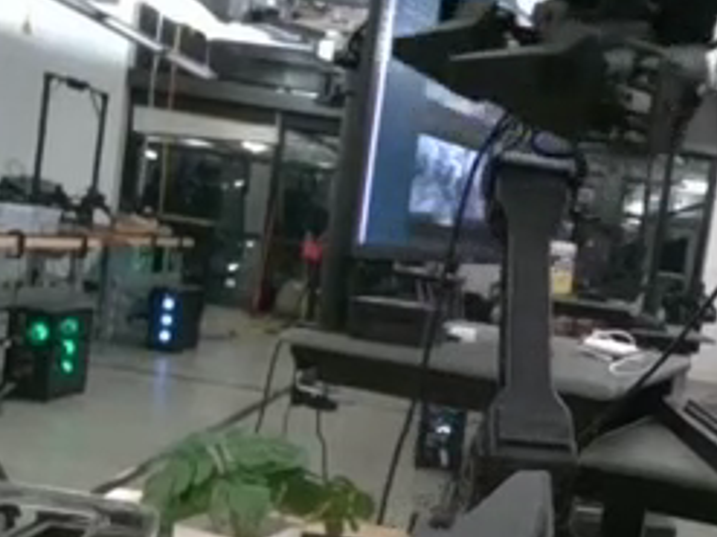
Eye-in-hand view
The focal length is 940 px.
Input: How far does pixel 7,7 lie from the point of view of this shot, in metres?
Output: 6.14
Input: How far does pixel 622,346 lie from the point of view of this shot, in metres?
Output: 1.46
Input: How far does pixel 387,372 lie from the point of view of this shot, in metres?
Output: 1.22
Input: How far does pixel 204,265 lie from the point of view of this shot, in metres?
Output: 6.34
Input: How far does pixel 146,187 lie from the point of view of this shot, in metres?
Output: 6.36
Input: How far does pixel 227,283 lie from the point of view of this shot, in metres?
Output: 6.33
